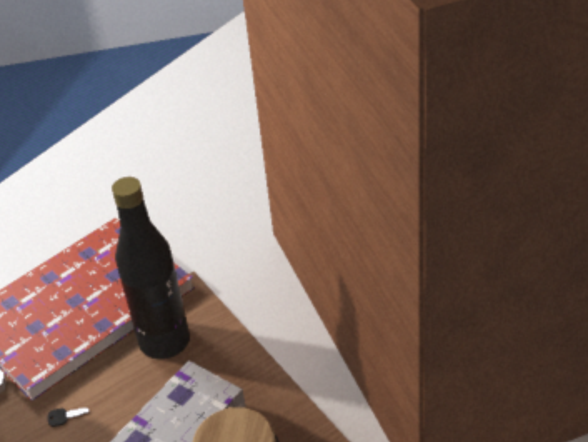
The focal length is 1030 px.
Query: Which sits in front relative to the camera, pixel 397,404 or pixel 55,379? Answer in a sentence.
Result: Pixel 397,404 is closest.
Query: Say whether pixel 80,414 is located less than 2 m from the camera that shot this.
Result: Yes.
Query: Looking at this photo, would you say the book at pixel 57,314 is nearer to the camera than pixel 485,241?
Result: No.
Query: Quick sanity check: pixel 420,261 more than 1.1 m out from the camera?
Result: No.
Query: How far away does pixel 177,102 sit from the point where this was shot? Tell me briefly.
Result: Roughly 1.529 m from the viewpoint.
Query: At what distance from the camera does pixel 37,336 appear? Answer in a sentence.
Result: I'd say 1.171 m.
Query: Judging from the image, how far is the book at pixel 57,314 from pixel 55,379? Tell me briefly.
Result: Estimated: 0.088 m.
